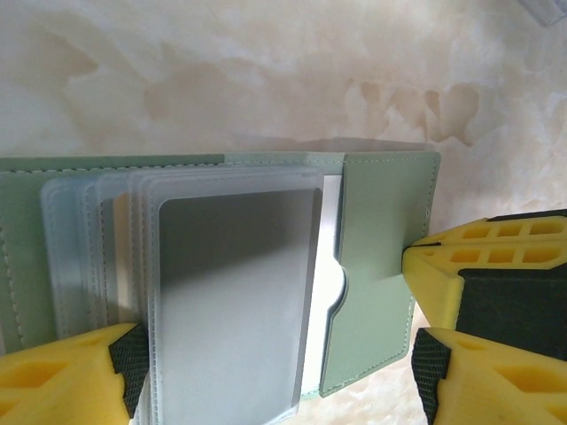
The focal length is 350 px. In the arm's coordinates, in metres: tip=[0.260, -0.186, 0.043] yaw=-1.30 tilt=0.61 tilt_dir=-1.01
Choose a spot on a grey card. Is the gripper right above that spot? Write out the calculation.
Grey card: pixel (235, 301)
Spot straight below the gripper: (253, 316)
Error right in the image ≈ -0.006 m
Error up in the image ≈ 0.007 m
Image right, in the arm's axes = (cos(yaw), sin(yaw)) = (cos(-1.30), sin(-1.30)) = (0.267, -0.964)
Image up, in the arm's axes = (-sin(yaw), cos(yaw)) = (0.964, 0.267)
Move = error right * image right + error up * image up = -0.006 * (0.267, -0.964) + 0.007 * (0.964, 0.267) = (0.005, 0.008) m
New position = tip + move = (0.260, -0.186) + (0.005, 0.008) = (0.265, -0.178) m
Length of the move = sqrt(0.005^2 + 0.008^2) = 0.009 m
Lined up (within 0.02 m)? 0.009 < 0.02, so yes
